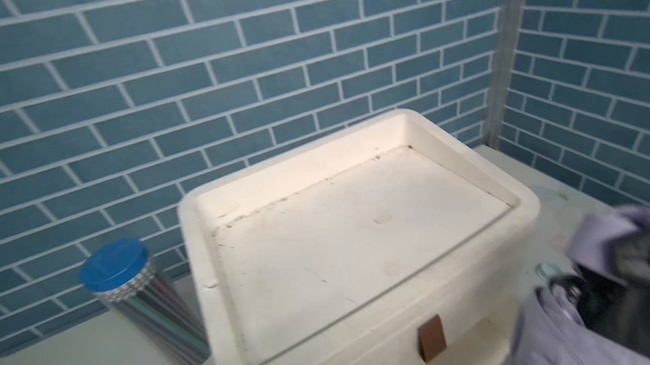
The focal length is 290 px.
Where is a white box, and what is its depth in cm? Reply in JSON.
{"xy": [368, 233], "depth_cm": 25.3}
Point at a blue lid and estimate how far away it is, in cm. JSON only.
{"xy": [116, 264], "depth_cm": 33.3}
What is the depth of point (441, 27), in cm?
60.7
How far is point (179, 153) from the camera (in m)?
0.50
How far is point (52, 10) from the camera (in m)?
0.35
